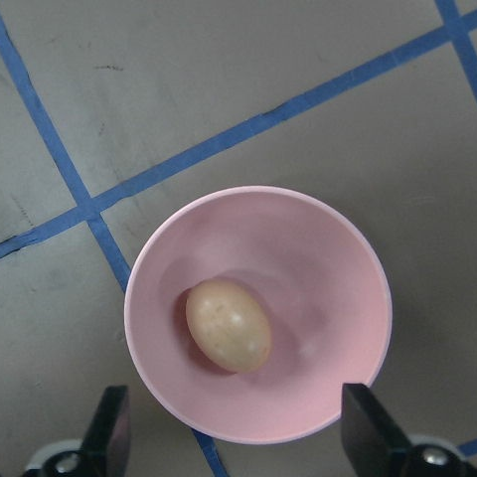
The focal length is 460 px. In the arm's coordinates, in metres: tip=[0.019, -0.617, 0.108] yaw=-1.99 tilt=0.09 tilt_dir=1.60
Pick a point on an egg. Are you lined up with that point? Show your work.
Egg: at (229, 325)
Spot straight below the gripper: (234, 324)
Gap right in the picture ≈ -0.003 m
Gap up in the picture ≈ 0.000 m
Picture right, in the arm's axes = (cos(yaw), sin(yaw)) = (cos(-1.99), sin(-1.99)) = (-0.407, -0.913)
Picture up, in the arm's axes = (-sin(yaw), cos(yaw)) = (0.913, -0.407)
Move = gap right × picture right + gap up × picture up = -0.003 × (-0.407, -0.913) + 0.000 × (0.913, -0.407) = (0.001, 0.003) m
New position = tip + move = (0.019, -0.617) + (0.001, 0.003) = (0.020, -0.614) m
Distance to move = √(0.001² + 0.003²) = 0.003 m
Lined up (within 0.02 m)? 0.003 < 0.02, so yes
